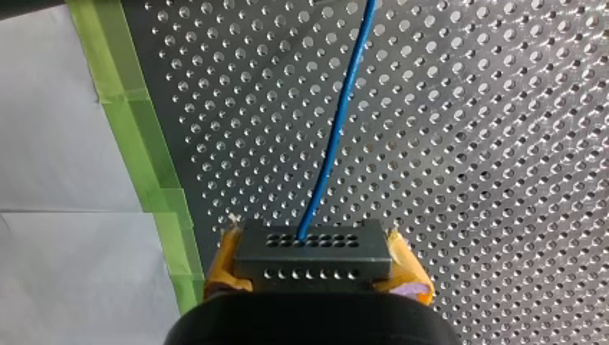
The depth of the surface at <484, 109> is 37 centimeters.
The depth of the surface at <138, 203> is 46 centimeters.
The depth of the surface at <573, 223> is 41 centimeters.
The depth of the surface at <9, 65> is 41 centimeters.
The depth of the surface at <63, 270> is 52 centimeters.
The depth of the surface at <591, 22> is 33 centimeters.
